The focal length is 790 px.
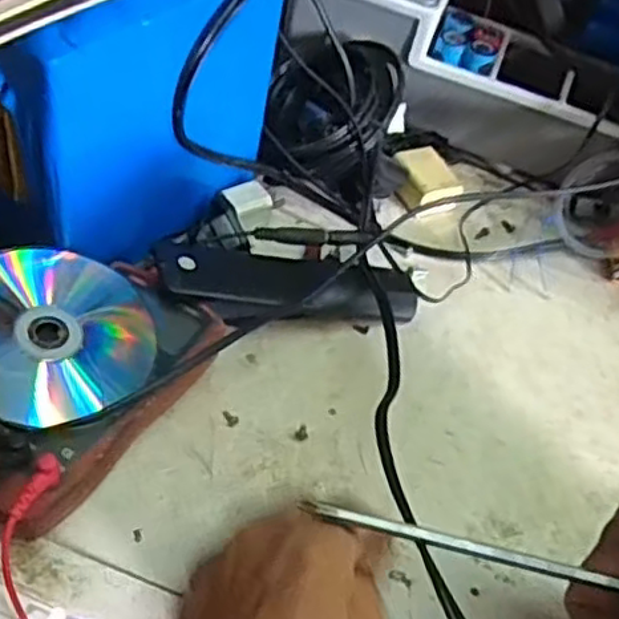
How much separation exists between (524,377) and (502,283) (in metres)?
0.08

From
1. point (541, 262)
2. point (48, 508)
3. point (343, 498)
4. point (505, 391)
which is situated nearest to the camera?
point (48, 508)

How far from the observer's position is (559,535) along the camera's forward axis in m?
0.45

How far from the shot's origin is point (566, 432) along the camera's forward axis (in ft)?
1.63

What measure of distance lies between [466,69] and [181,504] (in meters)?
0.39

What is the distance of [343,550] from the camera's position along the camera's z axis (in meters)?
0.30

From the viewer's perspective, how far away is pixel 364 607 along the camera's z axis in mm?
309

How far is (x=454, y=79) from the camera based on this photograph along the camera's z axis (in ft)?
2.04

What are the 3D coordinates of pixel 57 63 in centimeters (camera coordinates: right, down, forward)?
(-11.7, -11.3, 37.0)

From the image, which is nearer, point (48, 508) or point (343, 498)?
point (48, 508)

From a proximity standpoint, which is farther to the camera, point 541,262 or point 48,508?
point 541,262

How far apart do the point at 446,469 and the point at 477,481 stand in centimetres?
1.8

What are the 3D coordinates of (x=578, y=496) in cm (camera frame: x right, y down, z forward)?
(15.1, 10.8, 46.8)

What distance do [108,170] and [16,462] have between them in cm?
17.6

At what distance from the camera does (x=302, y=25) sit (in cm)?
62.2

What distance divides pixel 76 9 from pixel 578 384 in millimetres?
368

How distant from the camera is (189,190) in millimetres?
521

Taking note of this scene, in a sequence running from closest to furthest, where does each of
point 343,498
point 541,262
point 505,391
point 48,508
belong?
1. point 48,508
2. point 343,498
3. point 505,391
4. point 541,262

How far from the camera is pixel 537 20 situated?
1.969 feet

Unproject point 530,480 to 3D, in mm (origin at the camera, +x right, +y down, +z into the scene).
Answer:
(125, 100, 468)

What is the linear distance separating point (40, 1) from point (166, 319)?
173 mm

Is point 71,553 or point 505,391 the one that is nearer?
point 71,553

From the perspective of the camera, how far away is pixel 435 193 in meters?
0.59
